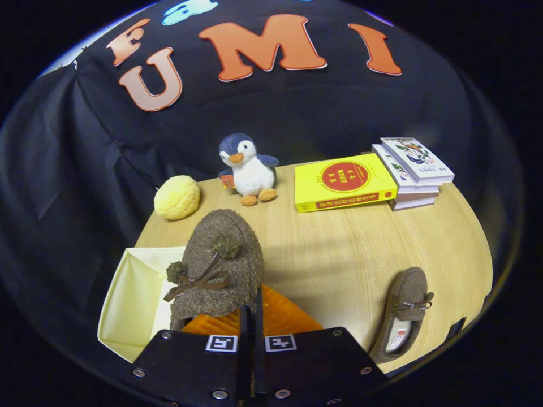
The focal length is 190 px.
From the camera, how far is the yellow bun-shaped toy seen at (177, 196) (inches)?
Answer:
21.1 inches.
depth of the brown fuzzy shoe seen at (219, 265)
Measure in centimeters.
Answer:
Its depth is about 12.1 centimeters.
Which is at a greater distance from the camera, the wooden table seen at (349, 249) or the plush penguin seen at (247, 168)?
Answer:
The plush penguin is farther.
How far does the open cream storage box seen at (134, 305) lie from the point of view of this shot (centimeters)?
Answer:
Maybe 25.6 centimeters.
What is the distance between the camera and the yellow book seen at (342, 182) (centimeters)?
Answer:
That's 47.3 centimeters.
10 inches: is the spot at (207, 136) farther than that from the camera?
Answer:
yes
